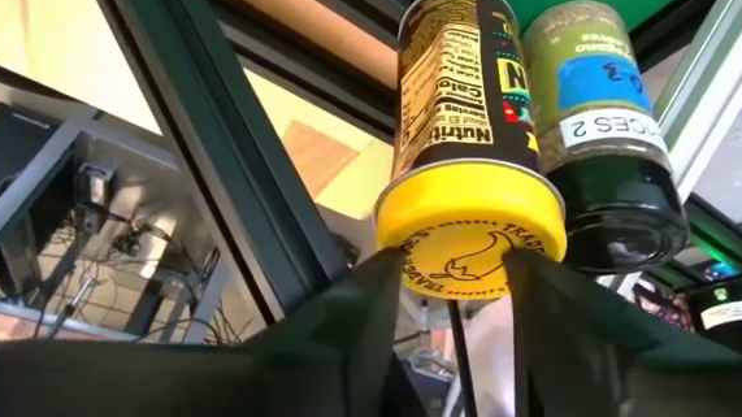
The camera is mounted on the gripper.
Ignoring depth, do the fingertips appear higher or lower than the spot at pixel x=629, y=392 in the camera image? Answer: higher
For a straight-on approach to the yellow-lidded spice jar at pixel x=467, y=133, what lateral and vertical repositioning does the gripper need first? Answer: right 6 millimeters, up 32 millimeters
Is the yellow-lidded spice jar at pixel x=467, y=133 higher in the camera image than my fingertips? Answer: yes
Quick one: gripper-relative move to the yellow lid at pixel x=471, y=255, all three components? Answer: right 7 millimeters, up 4 millimeters, back 4 millimeters
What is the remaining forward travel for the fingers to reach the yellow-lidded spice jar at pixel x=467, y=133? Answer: around 6 millimeters
